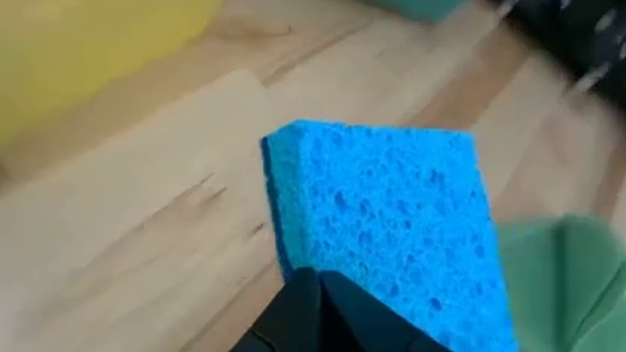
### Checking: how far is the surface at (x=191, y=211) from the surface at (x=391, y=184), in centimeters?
approx. 13.1 centimeters

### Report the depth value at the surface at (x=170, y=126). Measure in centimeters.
approx. 24.8 centimeters

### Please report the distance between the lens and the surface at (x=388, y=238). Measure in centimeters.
approx. 11.9 centimeters

